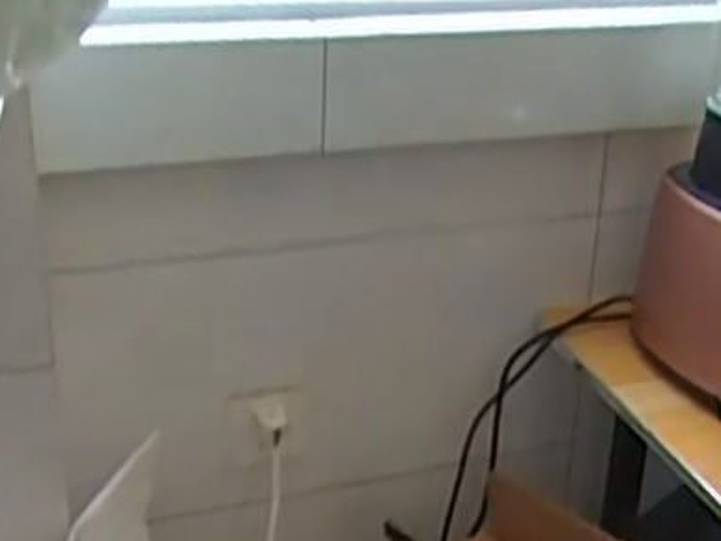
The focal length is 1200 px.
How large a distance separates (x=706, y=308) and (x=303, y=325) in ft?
1.39

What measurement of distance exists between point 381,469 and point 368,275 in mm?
295

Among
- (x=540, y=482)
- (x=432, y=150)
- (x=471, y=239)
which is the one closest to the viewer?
(x=432, y=150)

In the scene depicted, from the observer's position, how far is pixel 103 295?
47.36 inches

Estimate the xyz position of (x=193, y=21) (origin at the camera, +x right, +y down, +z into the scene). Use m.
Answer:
(-0.148, -0.222, 1.075)

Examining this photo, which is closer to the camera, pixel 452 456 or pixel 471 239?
pixel 471 239

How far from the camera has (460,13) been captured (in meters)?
1.21

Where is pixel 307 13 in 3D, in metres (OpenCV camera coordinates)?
(-0.050, -0.243, 1.137)

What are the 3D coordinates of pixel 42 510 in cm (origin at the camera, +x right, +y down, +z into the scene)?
(-27.1, 20.5, 104.6)

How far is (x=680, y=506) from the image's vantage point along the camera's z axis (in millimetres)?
1374

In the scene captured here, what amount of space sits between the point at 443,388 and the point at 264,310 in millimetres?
263

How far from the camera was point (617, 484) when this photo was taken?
53.18 inches

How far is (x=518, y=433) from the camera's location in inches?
54.20

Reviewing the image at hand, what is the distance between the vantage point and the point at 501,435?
1.36 metres

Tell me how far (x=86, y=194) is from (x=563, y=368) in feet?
1.87

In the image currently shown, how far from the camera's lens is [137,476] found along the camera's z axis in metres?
1.20

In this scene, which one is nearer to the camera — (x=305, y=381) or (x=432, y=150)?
(x=432, y=150)

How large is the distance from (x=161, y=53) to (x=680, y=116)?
1.767 ft

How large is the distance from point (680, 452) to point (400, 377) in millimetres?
377

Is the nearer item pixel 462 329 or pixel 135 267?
pixel 135 267

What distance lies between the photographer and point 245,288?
1235 mm

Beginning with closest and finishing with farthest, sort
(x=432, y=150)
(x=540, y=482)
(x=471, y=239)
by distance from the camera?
(x=432, y=150) → (x=471, y=239) → (x=540, y=482)

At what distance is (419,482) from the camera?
138.1 cm
